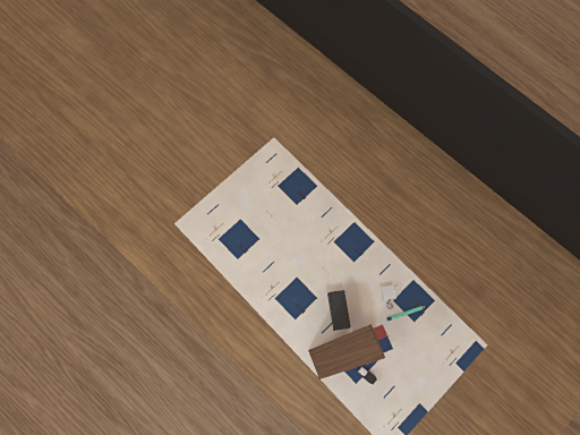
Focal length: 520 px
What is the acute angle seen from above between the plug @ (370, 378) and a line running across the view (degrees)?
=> 40
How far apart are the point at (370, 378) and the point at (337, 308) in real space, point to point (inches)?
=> 6.1
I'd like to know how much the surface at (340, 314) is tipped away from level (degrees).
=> 0
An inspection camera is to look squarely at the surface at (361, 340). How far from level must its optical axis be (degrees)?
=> 31
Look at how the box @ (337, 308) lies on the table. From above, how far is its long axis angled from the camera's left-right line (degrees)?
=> 82
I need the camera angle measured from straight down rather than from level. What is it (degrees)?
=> 16
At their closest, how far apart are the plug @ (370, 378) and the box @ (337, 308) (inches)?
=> 3.2
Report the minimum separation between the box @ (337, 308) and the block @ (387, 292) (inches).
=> 3.2
